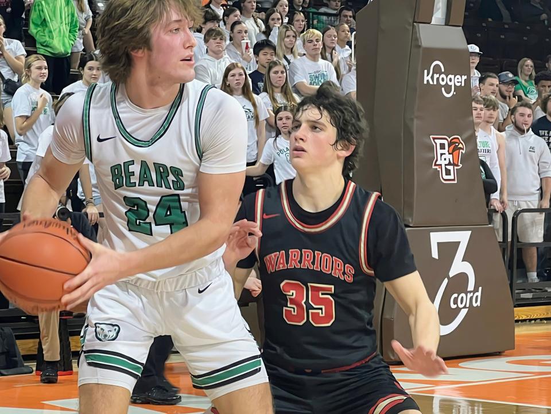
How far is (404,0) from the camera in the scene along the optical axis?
690 cm

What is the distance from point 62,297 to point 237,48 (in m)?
8.91

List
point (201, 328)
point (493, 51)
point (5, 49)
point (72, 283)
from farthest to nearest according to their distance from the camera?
point (493, 51) > point (5, 49) > point (201, 328) > point (72, 283)

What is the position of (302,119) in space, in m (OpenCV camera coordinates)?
(0.11, -0.36, 3.56)

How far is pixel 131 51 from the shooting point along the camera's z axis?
2.74 m

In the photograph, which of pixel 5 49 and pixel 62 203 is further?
pixel 5 49

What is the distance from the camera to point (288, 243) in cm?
335

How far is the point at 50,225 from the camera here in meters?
2.55

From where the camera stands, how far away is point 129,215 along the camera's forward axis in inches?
111

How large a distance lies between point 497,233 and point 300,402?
655 cm

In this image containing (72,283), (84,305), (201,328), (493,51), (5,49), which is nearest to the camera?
(72,283)

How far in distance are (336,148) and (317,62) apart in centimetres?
760

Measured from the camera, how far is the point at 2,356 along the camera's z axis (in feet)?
21.6

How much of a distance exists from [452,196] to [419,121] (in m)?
0.70

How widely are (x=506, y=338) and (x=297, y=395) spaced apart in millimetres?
4665

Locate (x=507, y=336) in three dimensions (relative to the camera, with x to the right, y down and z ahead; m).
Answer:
(2.01, 1.12, 7.39)

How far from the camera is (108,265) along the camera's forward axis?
2379mm

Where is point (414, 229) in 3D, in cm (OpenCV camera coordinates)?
(111, 18, 683)

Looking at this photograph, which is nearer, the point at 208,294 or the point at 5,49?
the point at 208,294

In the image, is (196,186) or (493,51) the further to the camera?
(493,51)

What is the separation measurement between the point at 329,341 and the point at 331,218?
48 cm

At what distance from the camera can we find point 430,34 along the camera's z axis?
22.8 ft

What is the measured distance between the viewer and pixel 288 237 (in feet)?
11.0
